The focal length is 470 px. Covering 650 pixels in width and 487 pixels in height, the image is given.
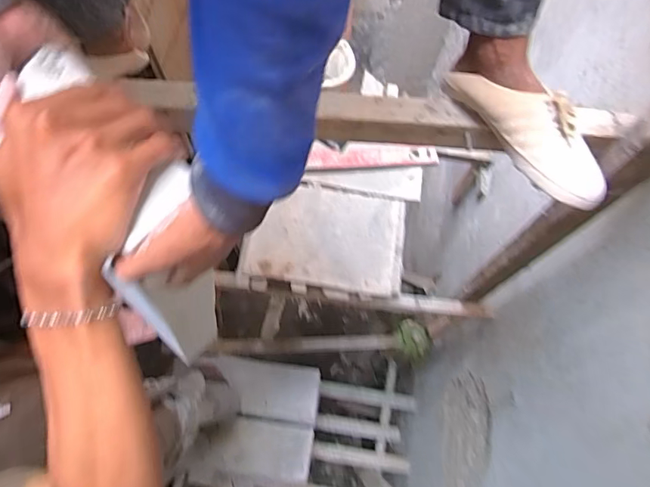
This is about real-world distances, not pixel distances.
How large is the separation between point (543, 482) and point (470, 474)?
0.585m

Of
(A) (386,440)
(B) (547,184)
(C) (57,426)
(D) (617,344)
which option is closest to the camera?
(C) (57,426)

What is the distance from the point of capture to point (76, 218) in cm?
30.4

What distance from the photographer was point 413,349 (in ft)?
6.363

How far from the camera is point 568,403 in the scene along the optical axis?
3.069 feet

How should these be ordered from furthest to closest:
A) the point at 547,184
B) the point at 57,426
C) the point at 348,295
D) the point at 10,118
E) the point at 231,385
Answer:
the point at 231,385, the point at 348,295, the point at 547,184, the point at 57,426, the point at 10,118

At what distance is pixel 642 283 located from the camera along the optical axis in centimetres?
74.6

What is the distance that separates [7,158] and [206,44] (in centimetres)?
16.2

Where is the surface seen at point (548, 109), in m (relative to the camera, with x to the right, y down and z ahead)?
(0.281, -0.169, 0.590)

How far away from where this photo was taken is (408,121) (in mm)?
650

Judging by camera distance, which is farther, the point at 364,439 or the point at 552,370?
the point at 364,439

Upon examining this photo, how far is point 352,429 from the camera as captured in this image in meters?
2.519

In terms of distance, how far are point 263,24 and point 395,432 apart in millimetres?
2539

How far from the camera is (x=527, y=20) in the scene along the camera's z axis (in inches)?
21.45

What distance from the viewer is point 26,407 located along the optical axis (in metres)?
0.686

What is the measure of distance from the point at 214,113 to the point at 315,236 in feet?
3.824

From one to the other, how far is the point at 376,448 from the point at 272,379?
766mm

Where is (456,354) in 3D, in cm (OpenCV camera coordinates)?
(50.5, 42.4, 179.5)

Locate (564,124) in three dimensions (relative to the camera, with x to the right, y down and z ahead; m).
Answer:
(0.299, -0.149, 0.585)

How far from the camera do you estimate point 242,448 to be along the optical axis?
1986 mm

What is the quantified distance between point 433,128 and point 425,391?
6.276 ft

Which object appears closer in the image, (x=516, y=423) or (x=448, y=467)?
(x=516, y=423)
